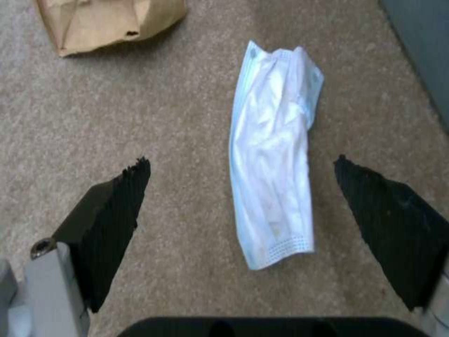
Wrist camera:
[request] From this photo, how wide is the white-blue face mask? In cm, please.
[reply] 6 cm
